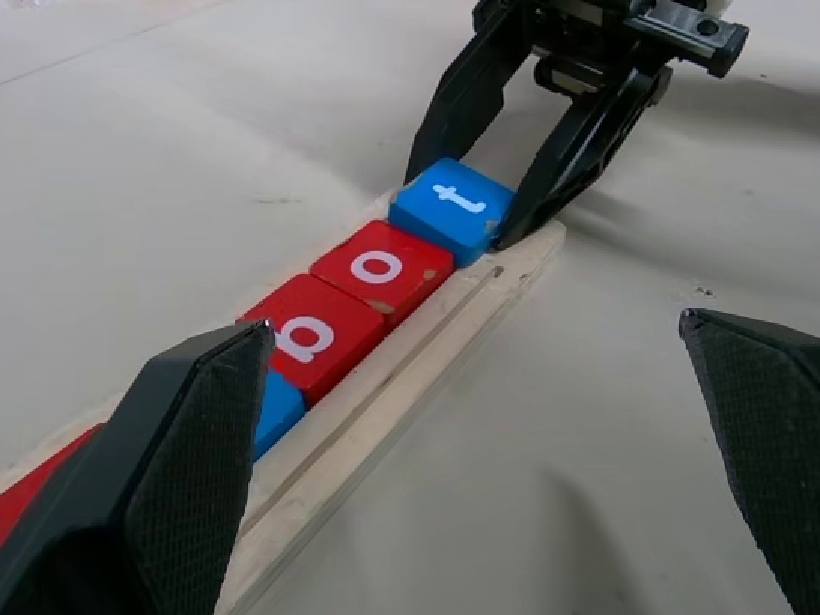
Input: which direction does the blue block at pixel (455, 208) need to be dragged to reach the long pale wooden tray at pixel (322, 459), right or left?
Output: left
Input: Is the blue block at pixel (455, 208) thinner than 79 mm in width? Reply YES or NO.
Output: YES
Input: If the robot picked up the long pale wooden tray at pixel (322, 459), which way would it have to carry it in the image to reach the red block at pixel (385, 265), down or up?
Output: up
Input: quick one: in the image, would the blue block at pixel (455, 208) go down or up to get to the long pale wooden tray at pixel (322, 459)?
Output: down
